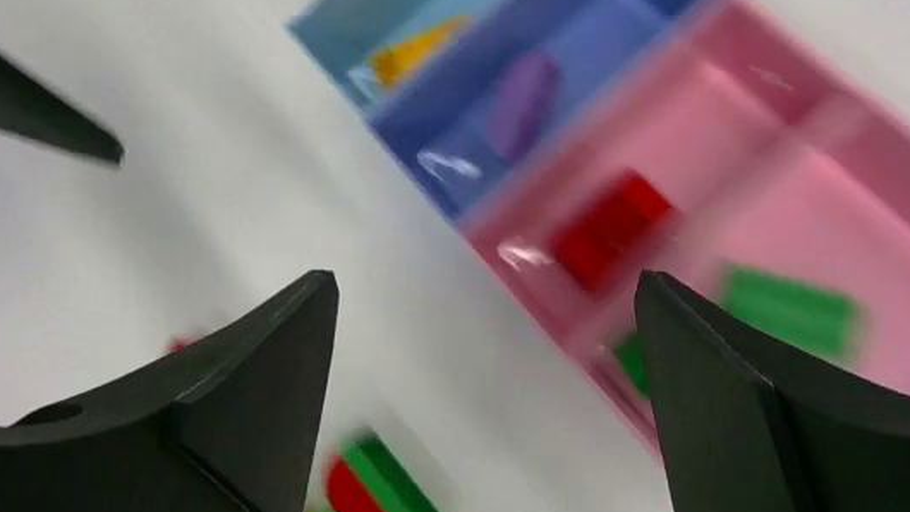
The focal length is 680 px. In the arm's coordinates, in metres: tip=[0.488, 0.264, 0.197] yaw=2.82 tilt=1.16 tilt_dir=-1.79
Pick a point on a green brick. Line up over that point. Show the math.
Green brick: pixel (816, 318)
Going straight down, the gripper lands at: (572, 339)
Offset right in the picture ≈ 0.109 m
Offset up in the picture ≈ 0.010 m
Picture right, in the arm's axes = (cos(yaw), sin(yaw)) = (cos(2.82), sin(2.82)) = (-0.949, 0.316)
Picture up, in the arm's axes = (-sin(yaw), cos(yaw)) = (-0.316, -0.949)
Move = offset right × picture right + offset up × picture up = 0.109 × (-0.949, 0.316) + 0.010 × (-0.316, -0.949) = (-0.107, 0.025) m
Target = tip + move = (0.488, 0.264) + (-0.107, 0.025) = (0.381, 0.289) m
Length of the move = √((-0.107)² + 0.025²) = 0.110 m
Lined up already (within 0.02 m)? 0.110 ≥ 0.02, so no
